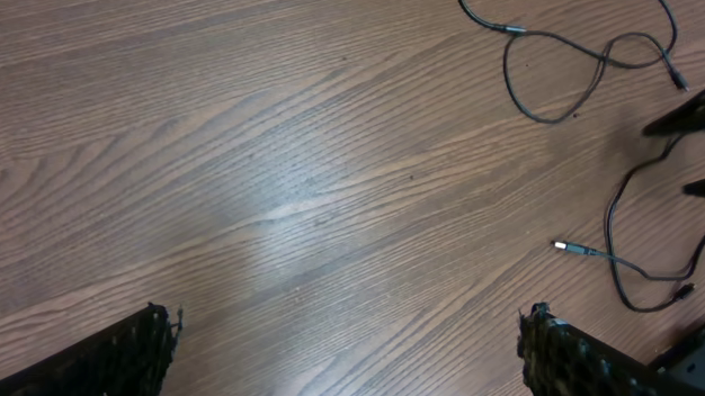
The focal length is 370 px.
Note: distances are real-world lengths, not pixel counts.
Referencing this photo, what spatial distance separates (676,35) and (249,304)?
28.43 inches

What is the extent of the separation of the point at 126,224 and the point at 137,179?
4.3 centimetres

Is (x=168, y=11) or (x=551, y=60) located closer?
(x=168, y=11)

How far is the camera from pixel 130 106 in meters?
0.352

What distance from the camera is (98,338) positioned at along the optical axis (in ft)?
0.240

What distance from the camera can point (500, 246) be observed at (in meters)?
0.437

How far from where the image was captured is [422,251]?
1.349 feet

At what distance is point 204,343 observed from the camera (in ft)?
1.132

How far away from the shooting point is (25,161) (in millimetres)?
325

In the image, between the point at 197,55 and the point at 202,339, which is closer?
the point at 202,339

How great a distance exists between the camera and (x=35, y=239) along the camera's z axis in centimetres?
32.0

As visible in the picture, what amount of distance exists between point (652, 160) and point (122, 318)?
68.1 centimetres

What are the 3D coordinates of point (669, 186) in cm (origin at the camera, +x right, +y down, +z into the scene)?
(45.3, -1.7, 51.7)

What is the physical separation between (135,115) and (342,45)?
9.00 inches

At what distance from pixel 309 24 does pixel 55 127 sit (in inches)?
10.64

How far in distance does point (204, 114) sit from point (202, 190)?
0.078 metres

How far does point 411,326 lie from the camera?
398 millimetres

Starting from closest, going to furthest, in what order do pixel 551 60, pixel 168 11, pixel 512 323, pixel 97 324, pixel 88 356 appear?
pixel 88 356 < pixel 97 324 < pixel 168 11 < pixel 512 323 < pixel 551 60

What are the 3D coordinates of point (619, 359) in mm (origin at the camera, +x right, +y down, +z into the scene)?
(50, 30, 67)

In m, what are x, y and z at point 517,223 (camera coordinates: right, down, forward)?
(0.202, 0.031, 0.446)

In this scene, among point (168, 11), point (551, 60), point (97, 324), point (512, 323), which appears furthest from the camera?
point (551, 60)

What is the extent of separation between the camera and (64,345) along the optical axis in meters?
0.317

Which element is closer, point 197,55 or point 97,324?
point 97,324
